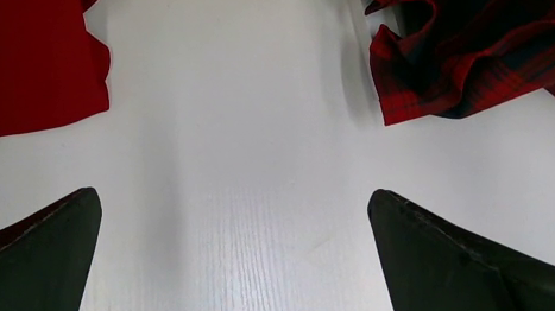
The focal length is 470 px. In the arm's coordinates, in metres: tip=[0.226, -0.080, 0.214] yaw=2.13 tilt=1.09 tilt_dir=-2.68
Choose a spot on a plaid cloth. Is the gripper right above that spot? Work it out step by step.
Plaid cloth: at (516, 2)
Where the gripper would land: (184, 223)
Error right in the picture ≈ 0.229 m
Error up in the picture ≈ 0.162 m
Picture right, in the arm's axes = (cos(yaw), sin(yaw)) = (cos(2.13), sin(2.13)) = (-0.531, 0.848)
Picture up, in the arm's axes = (-sin(yaw), cos(yaw)) = (-0.848, -0.531)
Move = error right · picture right + error up · picture up = 0.229 · (-0.531, 0.848) + 0.162 · (-0.848, -0.531) = (-0.259, 0.108) m
Target = tip + move = (0.226, -0.080) + (-0.259, 0.108) = (-0.033, 0.028) m
Length of the move = √((-0.259)² + 0.108²) = 0.281 m
Lined up (within 0.02 m)? 0.281 ≥ 0.02, so no
